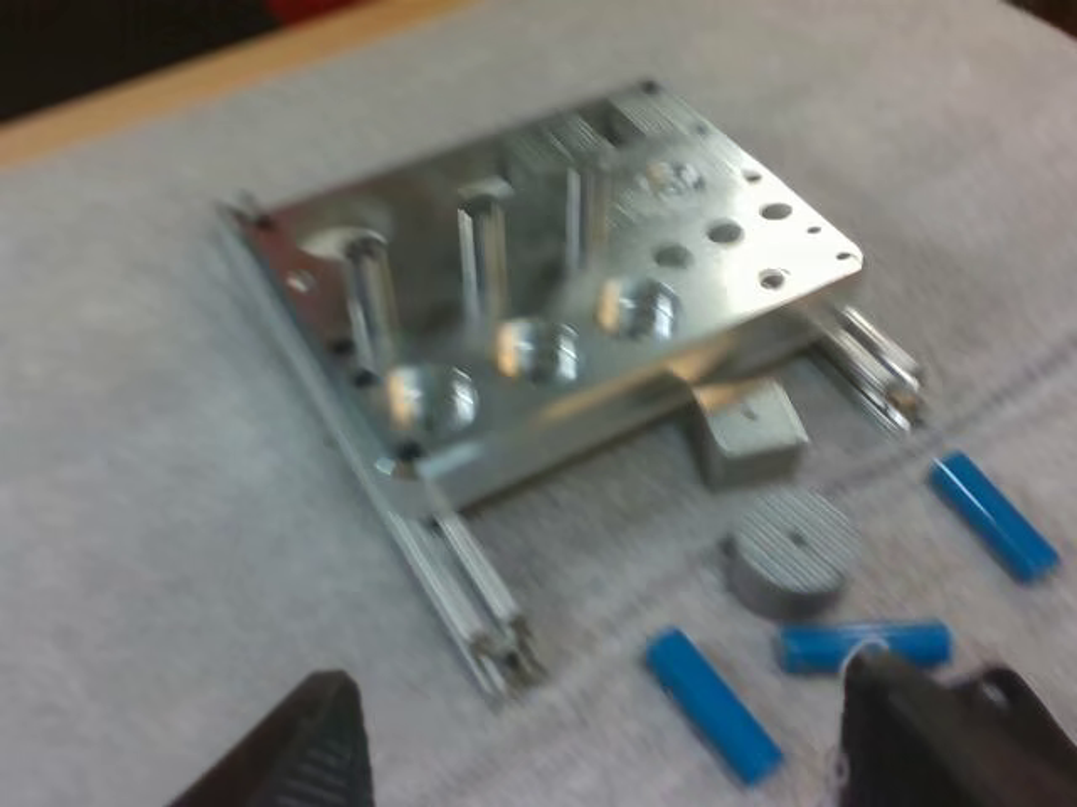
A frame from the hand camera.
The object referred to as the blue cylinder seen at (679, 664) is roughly 6.4 centimetres long.
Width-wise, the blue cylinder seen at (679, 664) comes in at 1.9 centimetres.
